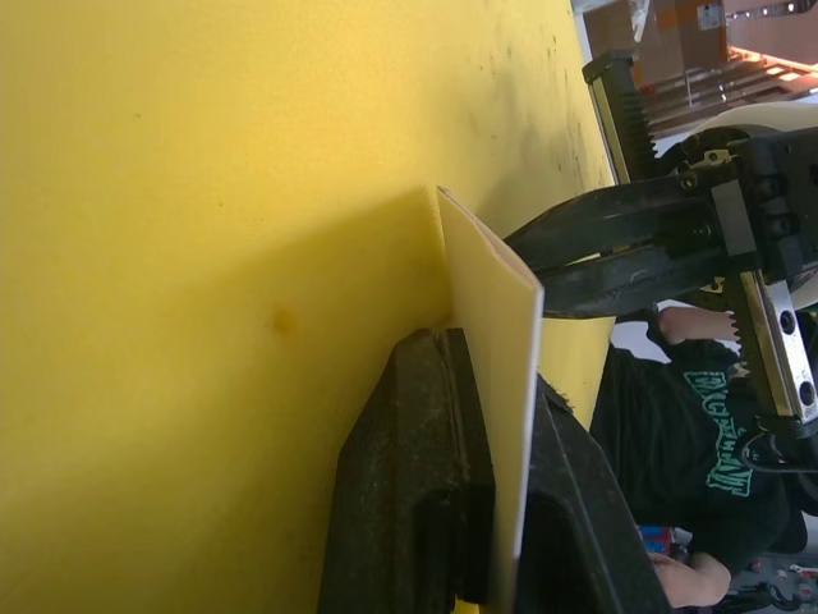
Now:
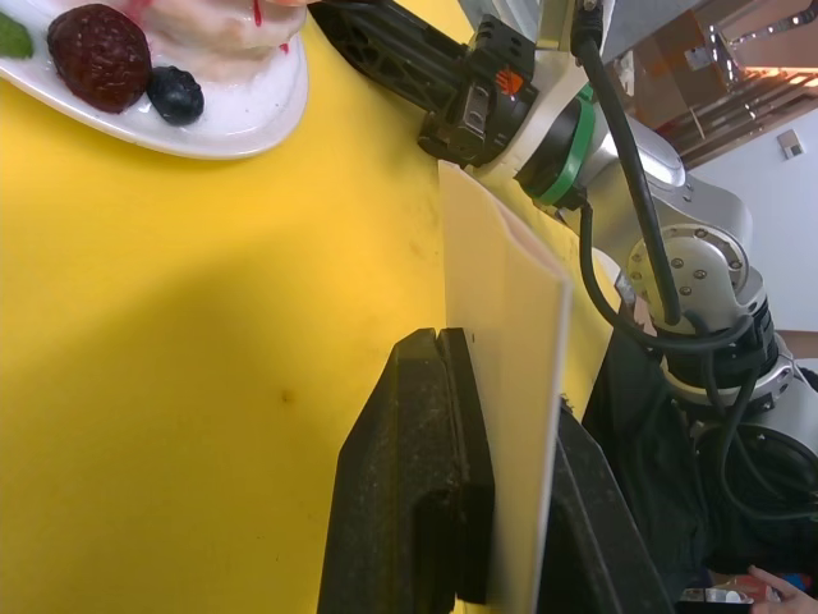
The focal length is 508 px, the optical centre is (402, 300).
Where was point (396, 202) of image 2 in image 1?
[455, 43]
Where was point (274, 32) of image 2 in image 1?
out of view
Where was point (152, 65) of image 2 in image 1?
out of view
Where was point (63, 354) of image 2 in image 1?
out of view
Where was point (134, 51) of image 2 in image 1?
out of view
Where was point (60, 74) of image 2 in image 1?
out of view
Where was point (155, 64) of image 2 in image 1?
out of view
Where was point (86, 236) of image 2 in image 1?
out of view
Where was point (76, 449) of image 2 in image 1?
out of view
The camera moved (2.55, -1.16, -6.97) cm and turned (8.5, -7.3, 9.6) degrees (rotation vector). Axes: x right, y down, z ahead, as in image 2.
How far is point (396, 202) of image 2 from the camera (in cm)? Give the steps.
Same point in image 1: (455, 43)
Lens distortion: small
With the camera's turn undone = (455, 43) rotated by (-8.5, 7.3, -9.6) degrees = (480, 118)
Shift in x = 480 - 396 = 84 px
Pixels from centre = 480 - 402 = 78 px
Depth = (focal length × move right - pixels from centre × move ahead) / shift = (508 × 2.55 - 78 × (-6.97)) / 84 = (1295.4 - (-543.66)) / 84 = 1839.06 / 84 = 21.9 cm
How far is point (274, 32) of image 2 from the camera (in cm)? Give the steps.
Same point in image 1: out of view, so can't triangulate
Estimated depth ≈ 13.6 cm
